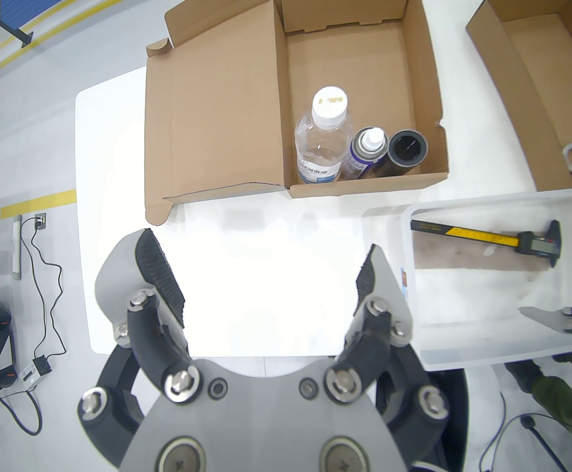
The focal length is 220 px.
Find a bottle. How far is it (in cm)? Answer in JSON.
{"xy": [324, 132], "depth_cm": 20.7}
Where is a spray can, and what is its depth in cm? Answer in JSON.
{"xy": [368, 148], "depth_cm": 24.8}
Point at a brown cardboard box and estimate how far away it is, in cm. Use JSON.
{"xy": [227, 95], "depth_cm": 34.1}
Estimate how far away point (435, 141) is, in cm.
28.6
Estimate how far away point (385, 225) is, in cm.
34.2
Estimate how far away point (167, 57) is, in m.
0.394
